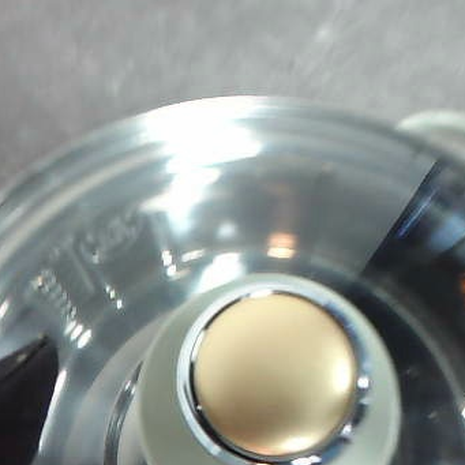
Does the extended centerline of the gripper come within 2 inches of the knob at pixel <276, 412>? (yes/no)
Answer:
Yes
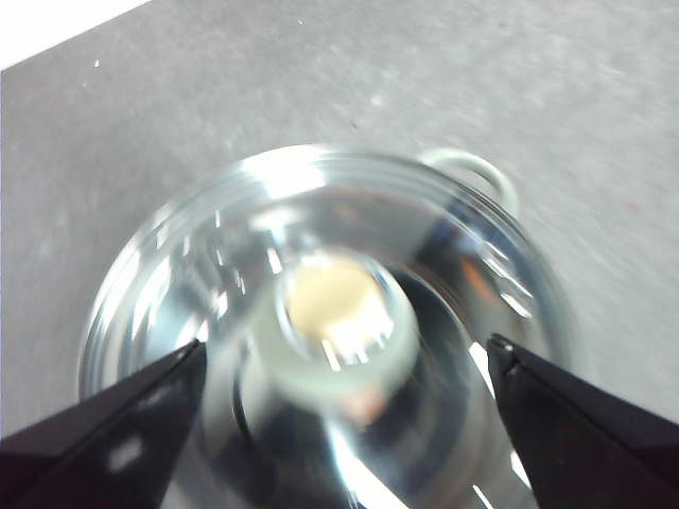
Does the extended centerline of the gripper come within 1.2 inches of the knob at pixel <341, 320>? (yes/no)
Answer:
Yes
